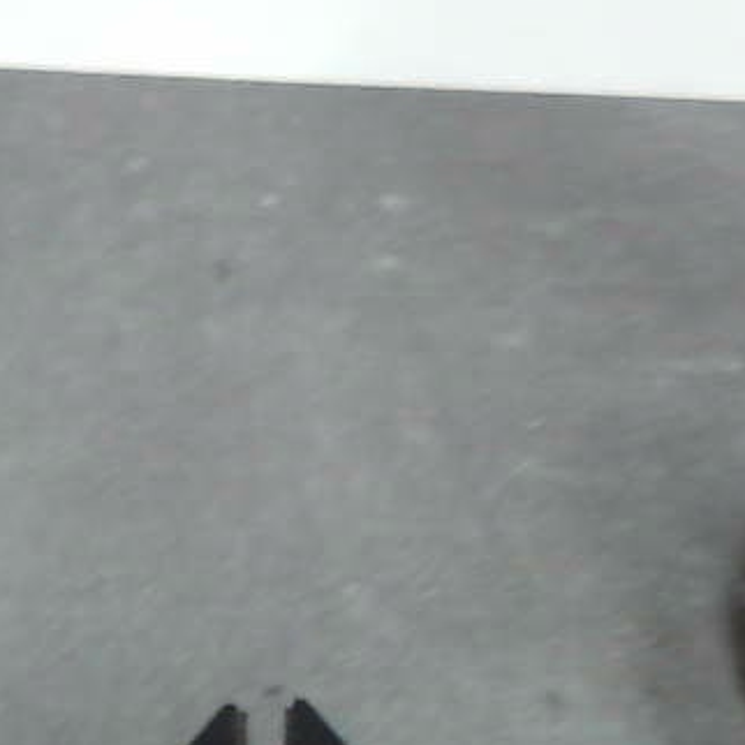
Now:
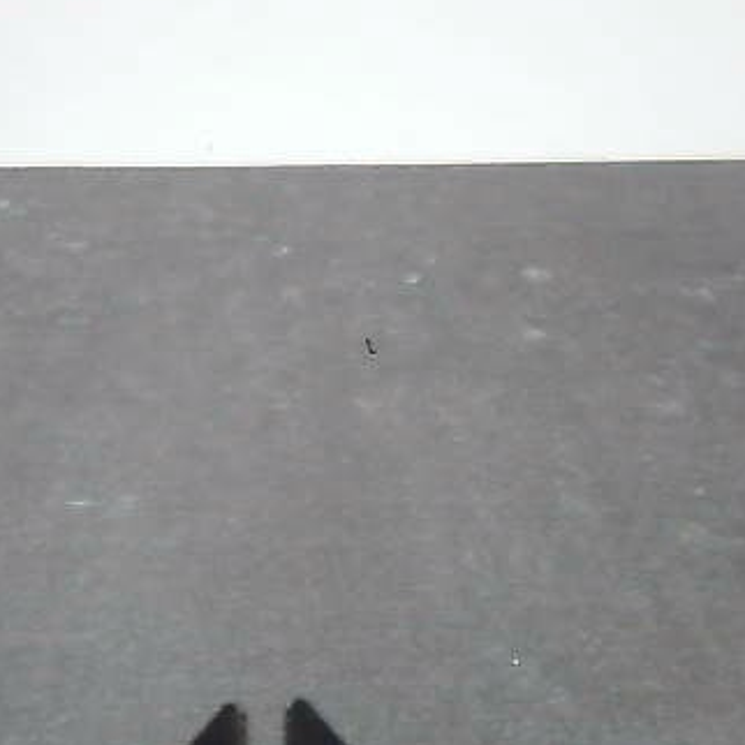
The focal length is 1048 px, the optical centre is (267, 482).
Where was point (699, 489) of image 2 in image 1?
[536, 421]
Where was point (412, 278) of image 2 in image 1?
[268, 200]
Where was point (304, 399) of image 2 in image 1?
[152, 321]
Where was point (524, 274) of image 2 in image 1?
[379, 200]
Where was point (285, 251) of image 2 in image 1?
[140, 165]
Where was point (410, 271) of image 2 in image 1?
[266, 193]
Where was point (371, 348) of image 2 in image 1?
[223, 271]
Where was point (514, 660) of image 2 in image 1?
[349, 588]
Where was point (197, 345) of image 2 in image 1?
[42, 261]
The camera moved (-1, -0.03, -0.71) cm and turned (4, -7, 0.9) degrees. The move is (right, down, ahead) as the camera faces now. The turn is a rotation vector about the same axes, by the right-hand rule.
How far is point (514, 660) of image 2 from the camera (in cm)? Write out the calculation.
Match in image 1: (349, 588)
Lens distortion: small
Without the rotation = (349, 588) rotated by (-4, 7, -0.9) degrees = (484, 663)
Parallax in x = 484 − 514 = -30 px
Pixels from centre = 484 − 267 = 217 px
Depth = (focal length × move right − pixels from centre × move ahead) / parallax = (1048 × (-1) − 217 × (-0.71)) / (-30) = (-1048 − (-154.07)) / (-30) = -893.93 / (-30) = 29.8 cm
